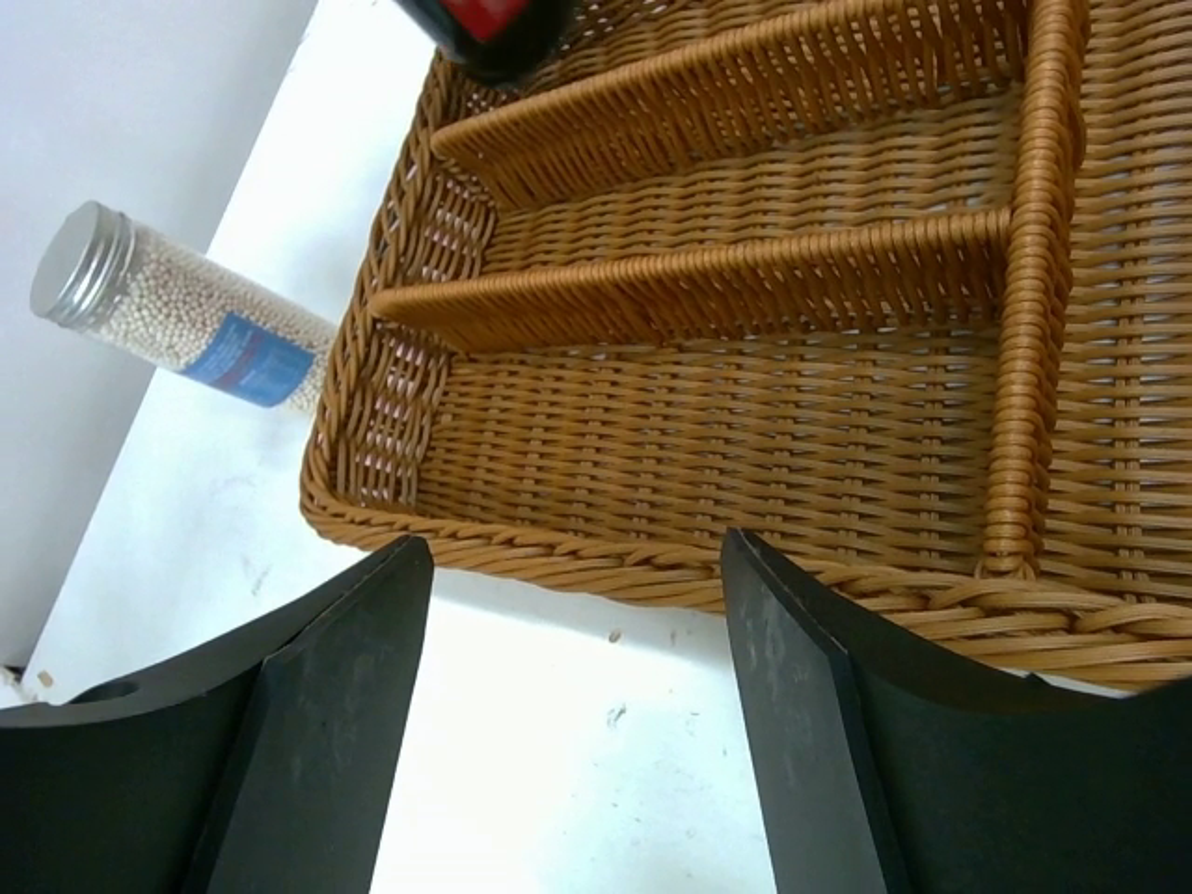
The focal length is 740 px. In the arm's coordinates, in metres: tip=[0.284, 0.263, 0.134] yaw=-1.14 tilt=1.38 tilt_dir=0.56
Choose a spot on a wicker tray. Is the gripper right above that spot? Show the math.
Wicker tray: at (593, 470)
Going straight down, the gripper lands at: (694, 600)
Gap right in the image ≈ -0.066 m
Gap up in the image ≈ 0.073 m
Image right, in the arm's axes = (cos(yaw), sin(yaw)) = (cos(-1.14), sin(-1.14)) = (0.418, -0.909)
Image up, in the arm's axes = (-sin(yaw), cos(yaw)) = (0.909, 0.418)
Move = gap right × image right + gap up × image up = -0.066 × (0.418, -0.909) + 0.073 × (0.909, 0.418) = (0.039, 0.091) m
Target = tip + move = (0.284, 0.263) + (0.039, 0.091) = (0.323, 0.354) m
Length of the move = √(0.039² + 0.091²) = 0.099 m
Lined up (within 0.02 m)? 0.099 ≥ 0.02, so no
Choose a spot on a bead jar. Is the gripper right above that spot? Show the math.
Bead jar: at (114, 280)
Going straight down, the gripper lands at: (694, 600)
Gap right in the image ≈ -0.226 m
Gap up in the image ≈ 0.161 m
Image right, in the arm's axes = (cos(yaw), sin(yaw)) = (cos(-1.14), sin(-1.14)) = (0.418, -0.909)
Image up, in the arm's axes = (-sin(yaw), cos(yaw)) = (0.909, 0.418)
Move = gap right × image right + gap up × image up = -0.226 × (0.418, -0.909) + 0.161 × (0.909, 0.418) = (0.052, 0.273) m
Target = tip + move = (0.284, 0.263) + (0.052, 0.273) = (0.336, 0.536) m
Length of the move = √(0.052² + 0.273²) = 0.278 m
Lined up (within 0.02 m)? 0.278 ≥ 0.02, so no
